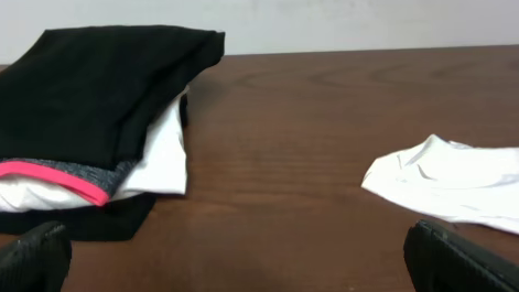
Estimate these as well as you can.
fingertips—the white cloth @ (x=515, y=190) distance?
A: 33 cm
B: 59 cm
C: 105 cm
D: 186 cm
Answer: A
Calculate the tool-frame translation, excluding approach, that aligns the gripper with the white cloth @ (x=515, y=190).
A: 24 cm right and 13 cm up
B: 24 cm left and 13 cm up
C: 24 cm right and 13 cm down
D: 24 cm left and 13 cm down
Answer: C
